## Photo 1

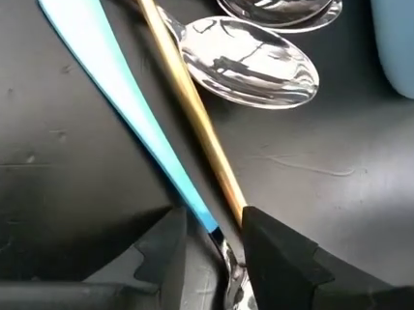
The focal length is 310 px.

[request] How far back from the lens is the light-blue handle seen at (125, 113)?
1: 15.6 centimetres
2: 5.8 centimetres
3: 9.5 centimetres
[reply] 3
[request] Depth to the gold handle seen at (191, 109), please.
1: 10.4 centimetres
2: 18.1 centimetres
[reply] 1
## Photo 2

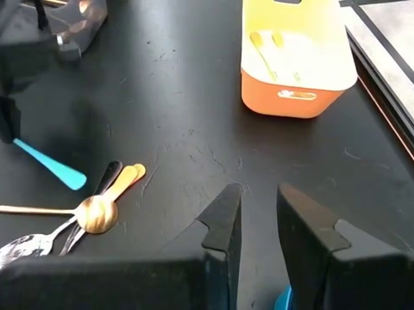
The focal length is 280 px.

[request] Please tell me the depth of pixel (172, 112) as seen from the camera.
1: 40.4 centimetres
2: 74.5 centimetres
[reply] 1
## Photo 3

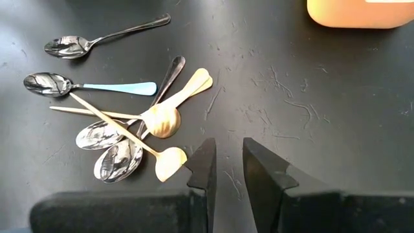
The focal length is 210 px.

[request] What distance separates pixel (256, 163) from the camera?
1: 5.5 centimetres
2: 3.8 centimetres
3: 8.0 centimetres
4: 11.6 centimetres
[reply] 3
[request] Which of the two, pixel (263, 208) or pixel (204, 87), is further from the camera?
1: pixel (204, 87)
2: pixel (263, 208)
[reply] 1
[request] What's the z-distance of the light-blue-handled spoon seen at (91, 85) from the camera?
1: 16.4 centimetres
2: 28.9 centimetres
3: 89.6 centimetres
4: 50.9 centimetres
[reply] 2
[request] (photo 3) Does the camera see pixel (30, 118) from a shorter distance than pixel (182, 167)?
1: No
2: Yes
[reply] 1
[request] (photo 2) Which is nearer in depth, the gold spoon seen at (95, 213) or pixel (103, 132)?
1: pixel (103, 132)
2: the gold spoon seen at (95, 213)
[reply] 2
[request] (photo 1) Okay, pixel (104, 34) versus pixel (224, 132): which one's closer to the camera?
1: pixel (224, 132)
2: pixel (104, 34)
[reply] 2
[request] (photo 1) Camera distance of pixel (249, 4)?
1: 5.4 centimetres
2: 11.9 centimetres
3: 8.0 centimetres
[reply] 2
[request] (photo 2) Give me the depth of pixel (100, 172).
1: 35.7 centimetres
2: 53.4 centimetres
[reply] 1
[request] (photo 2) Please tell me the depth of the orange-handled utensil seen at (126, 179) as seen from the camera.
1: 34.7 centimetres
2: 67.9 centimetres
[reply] 1
